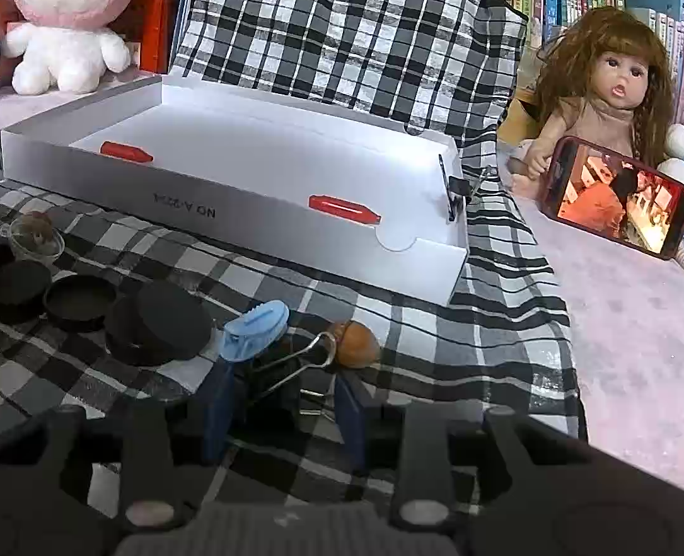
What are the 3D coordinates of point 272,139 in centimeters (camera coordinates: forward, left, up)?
(39.6, 6.0, 12.2)

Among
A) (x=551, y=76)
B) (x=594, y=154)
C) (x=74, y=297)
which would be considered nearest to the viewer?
(x=74, y=297)

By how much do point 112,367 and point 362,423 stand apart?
113 millimetres

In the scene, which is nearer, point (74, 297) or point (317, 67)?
point (74, 297)

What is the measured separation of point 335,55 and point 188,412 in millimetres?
487

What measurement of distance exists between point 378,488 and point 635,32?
0.483 metres

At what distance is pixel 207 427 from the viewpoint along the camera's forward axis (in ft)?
0.288

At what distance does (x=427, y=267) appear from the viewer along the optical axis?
23.3cm

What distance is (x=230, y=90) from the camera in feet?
1.405

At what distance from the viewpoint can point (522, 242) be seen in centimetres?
32.1

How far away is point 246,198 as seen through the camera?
0.232 metres

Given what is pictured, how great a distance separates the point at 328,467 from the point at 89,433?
93 millimetres

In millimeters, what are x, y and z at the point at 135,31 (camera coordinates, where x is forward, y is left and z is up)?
(530, 273, 336)

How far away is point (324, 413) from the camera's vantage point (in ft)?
0.552

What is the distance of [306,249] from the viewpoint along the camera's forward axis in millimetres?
239

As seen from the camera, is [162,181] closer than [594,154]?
Yes

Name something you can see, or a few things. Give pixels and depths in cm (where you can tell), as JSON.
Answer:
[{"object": "blue clip", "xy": [254, 333]}, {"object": "black binder clip", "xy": [295, 368]}, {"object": "white shallow box", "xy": [232, 207], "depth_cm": 23.6}, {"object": "brown nut", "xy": [355, 345], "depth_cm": 18.9}]

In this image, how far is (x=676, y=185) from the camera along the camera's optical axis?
37.5 centimetres
